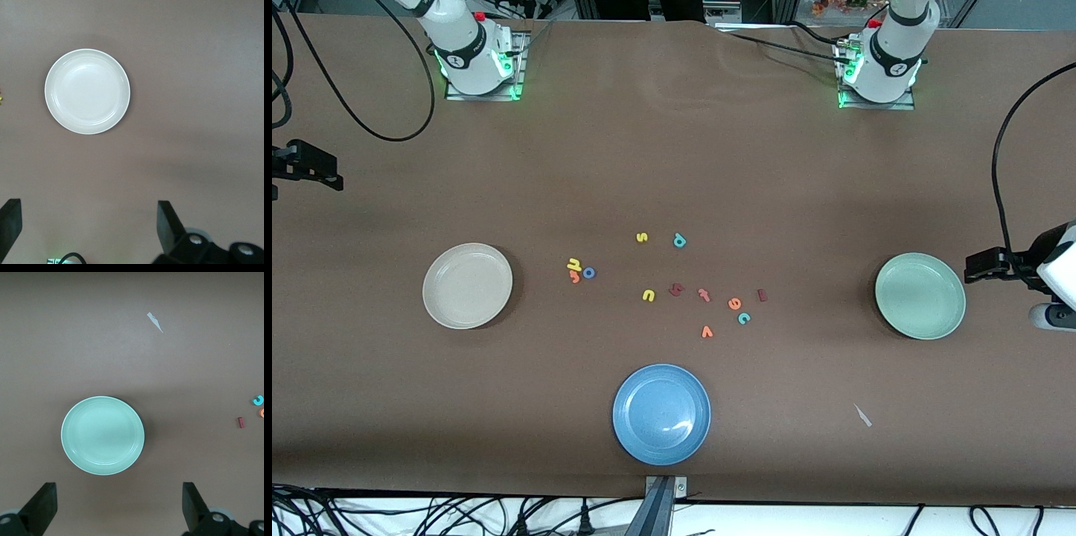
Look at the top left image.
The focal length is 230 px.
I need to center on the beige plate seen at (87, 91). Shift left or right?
Left, as far as I can tell.
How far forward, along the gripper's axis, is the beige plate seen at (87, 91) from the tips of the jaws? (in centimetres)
I'd say 40.4cm.
